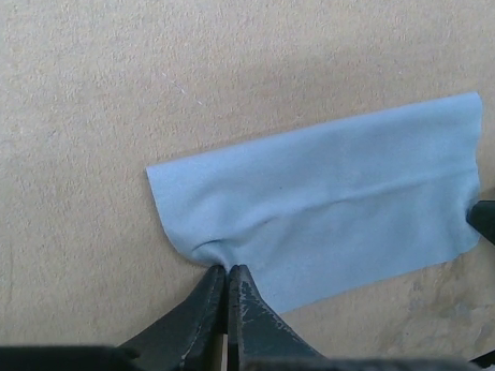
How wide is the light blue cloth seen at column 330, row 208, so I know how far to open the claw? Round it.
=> 7 cm
